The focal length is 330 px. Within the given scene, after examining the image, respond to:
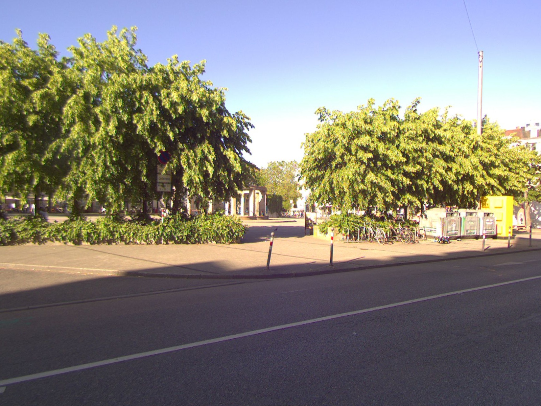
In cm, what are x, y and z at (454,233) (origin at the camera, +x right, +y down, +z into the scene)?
(967, 155, 1701)

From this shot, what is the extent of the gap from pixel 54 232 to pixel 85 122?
4144 millimetres

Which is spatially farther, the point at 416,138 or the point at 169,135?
the point at 416,138

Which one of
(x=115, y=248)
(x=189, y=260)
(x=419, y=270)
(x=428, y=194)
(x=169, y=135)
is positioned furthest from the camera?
(x=428, y=194)

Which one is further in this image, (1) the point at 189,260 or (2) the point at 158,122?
(2) the point at 158,122

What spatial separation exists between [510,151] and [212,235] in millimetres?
18669

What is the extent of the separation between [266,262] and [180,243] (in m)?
5.05

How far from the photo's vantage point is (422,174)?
17298 mm

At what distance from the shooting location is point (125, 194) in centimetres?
1379

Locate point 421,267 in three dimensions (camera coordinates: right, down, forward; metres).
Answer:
(4.17, 1.70, 8.99)

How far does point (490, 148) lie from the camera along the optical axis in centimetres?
1957

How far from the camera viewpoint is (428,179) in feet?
57.9

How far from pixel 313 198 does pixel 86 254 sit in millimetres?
11125

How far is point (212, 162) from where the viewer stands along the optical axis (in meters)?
13.9

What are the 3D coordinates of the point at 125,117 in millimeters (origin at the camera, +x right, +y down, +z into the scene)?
(-5557, -3156, 13085)

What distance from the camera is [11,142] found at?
12629mm

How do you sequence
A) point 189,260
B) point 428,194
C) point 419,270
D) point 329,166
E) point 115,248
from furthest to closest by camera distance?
point 428,194
point 329,166
point 115,248
point 189,260
point 419,270

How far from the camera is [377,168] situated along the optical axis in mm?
16068

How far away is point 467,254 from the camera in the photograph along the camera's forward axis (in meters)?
12.0

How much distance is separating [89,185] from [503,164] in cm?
2327

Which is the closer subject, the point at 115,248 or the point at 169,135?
the point at 115,248

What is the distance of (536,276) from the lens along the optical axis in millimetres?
7413

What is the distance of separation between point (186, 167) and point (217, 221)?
2.52 meters
